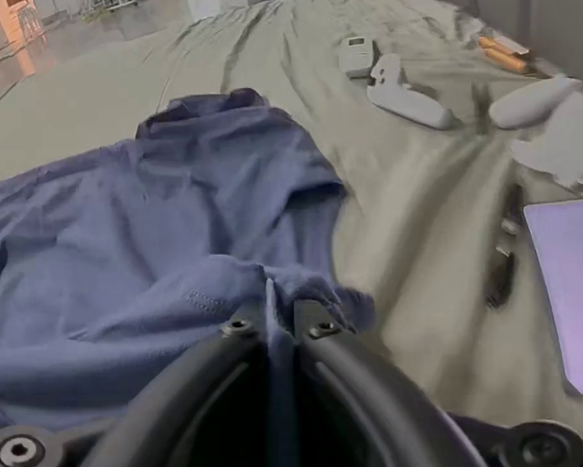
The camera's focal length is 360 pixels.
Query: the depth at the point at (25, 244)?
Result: 354 mm
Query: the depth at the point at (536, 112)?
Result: 321 mm
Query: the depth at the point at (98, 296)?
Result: 296 mm
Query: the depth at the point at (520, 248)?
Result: 254 mm
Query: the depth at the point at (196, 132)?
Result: 419 mm
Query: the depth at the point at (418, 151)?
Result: 352 mm
